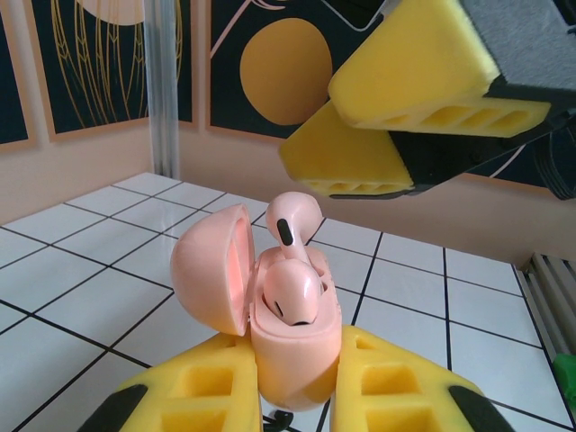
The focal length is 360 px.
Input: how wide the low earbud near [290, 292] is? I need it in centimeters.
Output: Somewhere near 1.3 cm.
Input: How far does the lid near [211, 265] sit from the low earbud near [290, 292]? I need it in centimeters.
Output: I'd say 1.7 cm.
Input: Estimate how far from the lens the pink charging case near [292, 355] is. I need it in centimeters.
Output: 7.0 cm from the camera.
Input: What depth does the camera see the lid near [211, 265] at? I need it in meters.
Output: 0.070 m or so.
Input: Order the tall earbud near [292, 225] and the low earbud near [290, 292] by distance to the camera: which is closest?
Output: Pretty sure it's the low earbud.
